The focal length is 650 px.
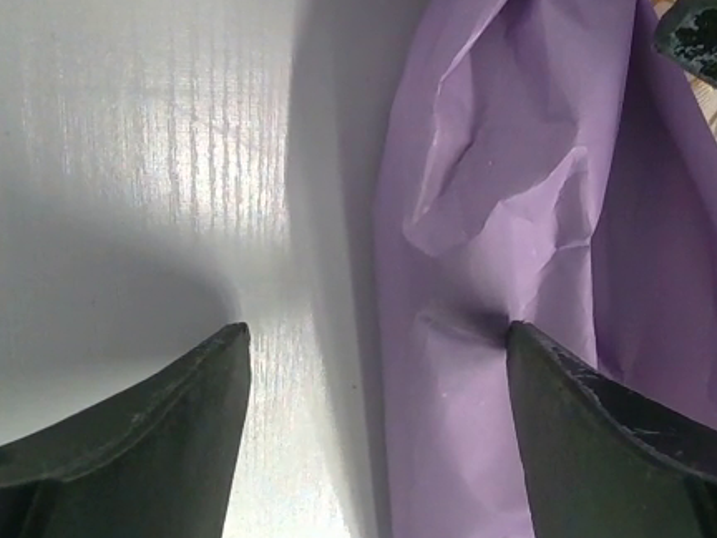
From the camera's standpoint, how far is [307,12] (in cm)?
14.8

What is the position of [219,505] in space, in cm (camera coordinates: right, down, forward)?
(-2.6, 4.5, 12.5)

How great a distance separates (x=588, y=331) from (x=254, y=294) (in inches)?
3.26

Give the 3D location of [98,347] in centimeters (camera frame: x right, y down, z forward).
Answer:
(-5.4, 1.6, 13.7)

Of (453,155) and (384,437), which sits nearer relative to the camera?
(453,155)

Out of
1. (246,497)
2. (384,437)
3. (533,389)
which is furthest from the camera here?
(384,437)

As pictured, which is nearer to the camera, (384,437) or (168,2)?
(168,2)

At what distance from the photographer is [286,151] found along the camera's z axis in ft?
0.499

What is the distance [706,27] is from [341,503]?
148mm

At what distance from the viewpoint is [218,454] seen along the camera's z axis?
12.3cm

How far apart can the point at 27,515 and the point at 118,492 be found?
0.020 metres

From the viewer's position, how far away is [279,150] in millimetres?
151

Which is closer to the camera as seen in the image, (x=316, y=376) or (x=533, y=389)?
(x=533, y=389)

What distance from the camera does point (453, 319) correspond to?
0.151 meters

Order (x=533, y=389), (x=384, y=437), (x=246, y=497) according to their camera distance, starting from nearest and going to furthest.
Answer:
(x=533, y=389), (x=246, y=497), (x=384, y=437)

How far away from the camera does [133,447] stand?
84 mm

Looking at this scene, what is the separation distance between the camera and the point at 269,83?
146 mm

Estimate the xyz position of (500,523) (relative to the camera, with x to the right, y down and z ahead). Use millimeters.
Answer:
(39, 70, 177)

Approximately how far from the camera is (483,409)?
0.536 ft

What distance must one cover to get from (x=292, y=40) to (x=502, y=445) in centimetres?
11.4

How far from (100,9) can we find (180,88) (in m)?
0.020

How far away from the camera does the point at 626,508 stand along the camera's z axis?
0.252 feet

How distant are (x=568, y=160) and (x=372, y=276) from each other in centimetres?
6.1
